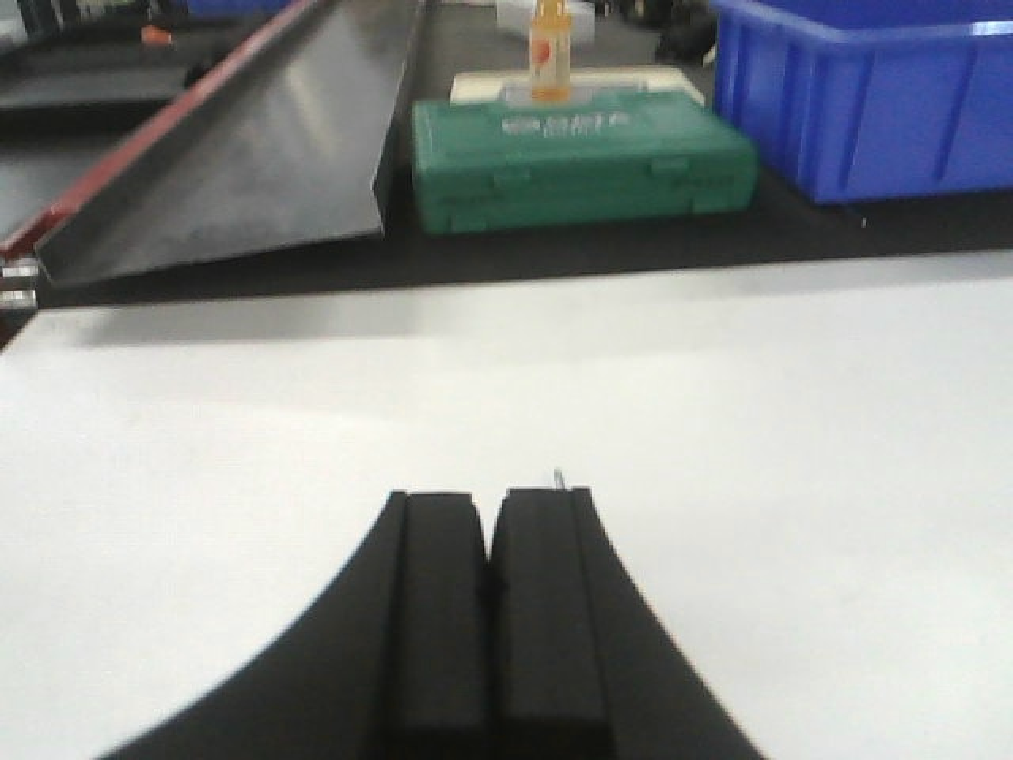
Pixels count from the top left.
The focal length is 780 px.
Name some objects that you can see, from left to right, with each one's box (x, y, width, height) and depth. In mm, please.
- green plastic case: [412, 92, 346, 142], 754 mm
- orange bottle: [529, 0, 42, 103], 1177 mm
- blue plastic bin: [711, 0, 302, 203], 755 mm

